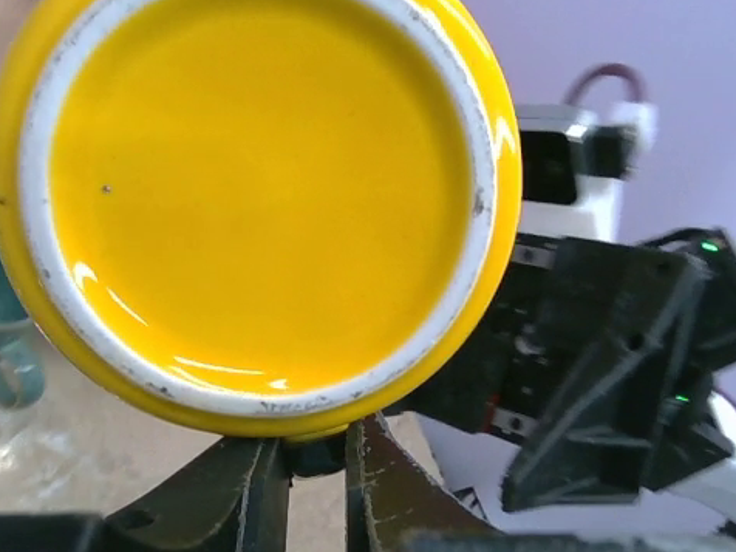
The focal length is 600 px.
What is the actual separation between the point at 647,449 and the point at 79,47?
23.9 cm

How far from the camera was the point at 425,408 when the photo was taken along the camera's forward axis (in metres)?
0.305

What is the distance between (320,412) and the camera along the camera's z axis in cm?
10.1

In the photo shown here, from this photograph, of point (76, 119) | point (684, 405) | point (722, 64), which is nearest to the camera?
point (76, 119)

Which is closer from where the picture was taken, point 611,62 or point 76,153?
point 76,153

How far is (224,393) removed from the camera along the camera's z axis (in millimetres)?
97

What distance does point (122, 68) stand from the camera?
0.281ft

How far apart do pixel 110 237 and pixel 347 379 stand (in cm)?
4.4

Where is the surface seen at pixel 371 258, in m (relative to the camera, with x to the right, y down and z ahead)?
(0.001, -0.003, 0.097)

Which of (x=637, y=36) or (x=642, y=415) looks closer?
(x=642, y=415)

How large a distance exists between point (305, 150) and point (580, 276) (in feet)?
0.681

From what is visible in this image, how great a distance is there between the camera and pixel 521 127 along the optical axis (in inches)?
11.17

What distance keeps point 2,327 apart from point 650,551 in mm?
411

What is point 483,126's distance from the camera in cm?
9.2

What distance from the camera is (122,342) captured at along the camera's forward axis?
0.308 ft

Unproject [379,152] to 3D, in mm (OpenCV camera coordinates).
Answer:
(2, -19, 93)

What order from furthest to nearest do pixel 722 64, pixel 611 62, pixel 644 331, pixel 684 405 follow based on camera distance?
pixel 611 62, pixel 722 64, pixel 684 405, pixel 644 331

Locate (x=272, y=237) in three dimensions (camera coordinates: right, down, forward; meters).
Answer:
(-0.015, -0.006, 0.095)

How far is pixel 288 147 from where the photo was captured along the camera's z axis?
91 millimetres

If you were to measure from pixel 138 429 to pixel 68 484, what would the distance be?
78mm

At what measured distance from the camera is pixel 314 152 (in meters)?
0.092

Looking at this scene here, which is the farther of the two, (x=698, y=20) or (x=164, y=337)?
(x=698, y=20)

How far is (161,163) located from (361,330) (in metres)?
0.041
